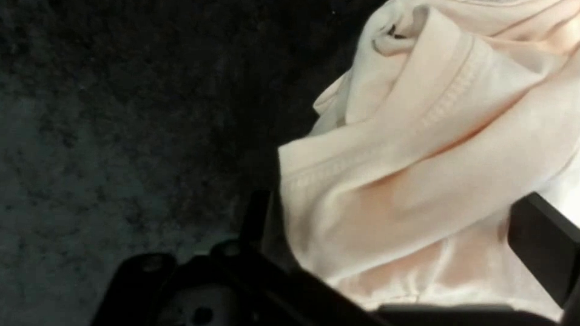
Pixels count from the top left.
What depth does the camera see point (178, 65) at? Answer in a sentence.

The range from the camera to point (178, 65) is 20.4 centimeters.

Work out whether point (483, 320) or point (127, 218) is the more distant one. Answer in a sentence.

Comparing point (127, 218) and point (483, 320), the more distant object is point (127, 218).

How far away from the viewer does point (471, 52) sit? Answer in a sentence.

The z-distance from the camera to point (471, 52) is 14.0 centimeters.

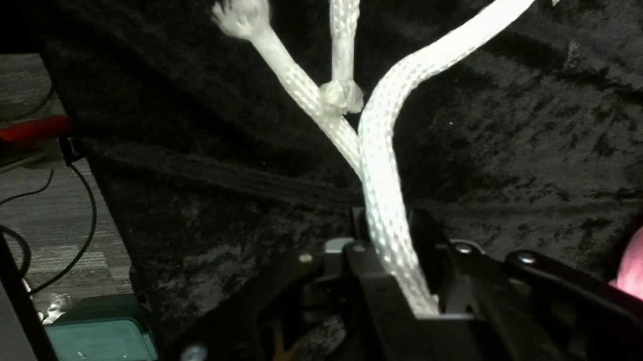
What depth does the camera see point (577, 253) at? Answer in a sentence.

The range from the camera to point (577, 253) is 22.3 centimeters.

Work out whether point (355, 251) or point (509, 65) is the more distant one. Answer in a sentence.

Comparing point (509, 65) and point (355, 251), the more distant object is point (509, 65).

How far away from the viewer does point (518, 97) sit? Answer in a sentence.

The z-distance from the camera to point (518, 97) is 19.2 centimeters.

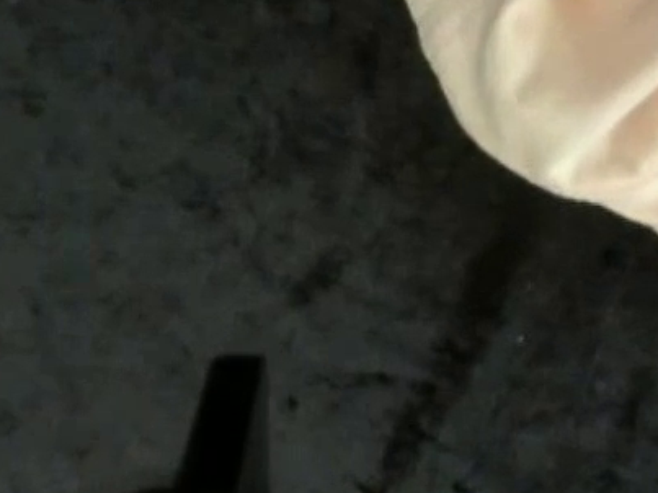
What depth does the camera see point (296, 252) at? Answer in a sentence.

The range from the camera to point (296, 252) is 30.1 centimeters.

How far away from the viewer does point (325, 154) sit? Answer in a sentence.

The z-distance from the camera to point (325, 154) is 29.3 centimeters.

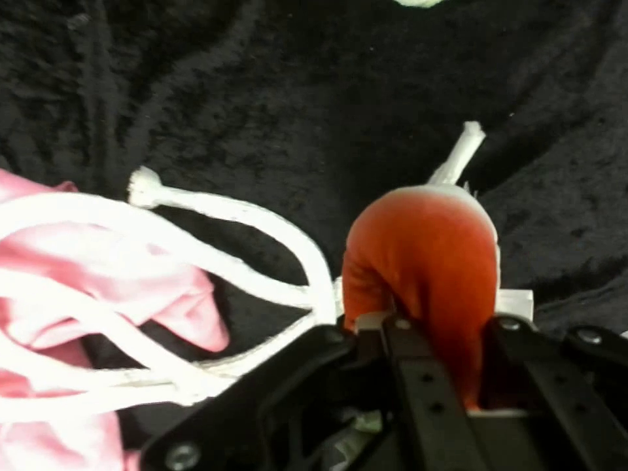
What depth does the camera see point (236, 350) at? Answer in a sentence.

The range from the camera to point (236, 350) is 32.8 centimeters.

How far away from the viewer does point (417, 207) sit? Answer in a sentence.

The z-distance from the camera to point (417, 207) is 14.7 centimeters.

